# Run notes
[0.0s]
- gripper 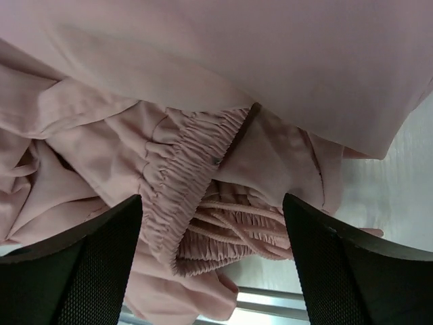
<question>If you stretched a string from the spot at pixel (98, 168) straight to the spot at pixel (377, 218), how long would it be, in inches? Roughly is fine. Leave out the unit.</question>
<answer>8</answer>
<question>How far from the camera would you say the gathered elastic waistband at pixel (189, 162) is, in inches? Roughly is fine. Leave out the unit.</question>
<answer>6</answer>
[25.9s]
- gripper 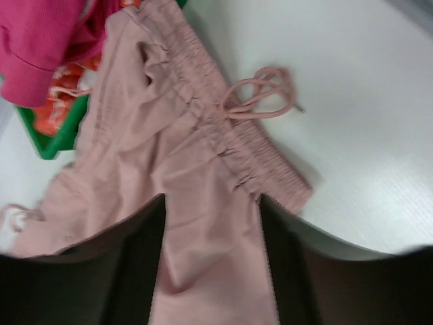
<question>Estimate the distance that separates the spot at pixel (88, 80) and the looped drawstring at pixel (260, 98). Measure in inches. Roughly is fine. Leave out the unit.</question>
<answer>7</answer>
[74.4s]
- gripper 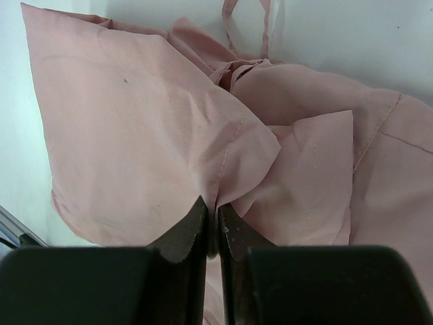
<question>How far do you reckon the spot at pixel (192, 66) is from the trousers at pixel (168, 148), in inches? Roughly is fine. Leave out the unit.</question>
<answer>2</answer>
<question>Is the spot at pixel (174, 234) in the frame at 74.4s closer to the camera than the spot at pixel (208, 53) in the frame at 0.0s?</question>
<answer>yep</answer>
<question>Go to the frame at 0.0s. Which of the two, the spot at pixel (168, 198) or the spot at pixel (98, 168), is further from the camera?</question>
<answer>spot at pixel (98, 168)</answer>
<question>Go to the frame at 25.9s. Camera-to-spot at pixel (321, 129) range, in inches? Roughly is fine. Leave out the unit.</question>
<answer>9</answer>
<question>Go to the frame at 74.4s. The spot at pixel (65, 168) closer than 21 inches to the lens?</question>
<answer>yep</answer>
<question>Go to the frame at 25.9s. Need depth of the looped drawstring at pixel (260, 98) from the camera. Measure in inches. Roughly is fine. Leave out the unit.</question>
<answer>10</answer>
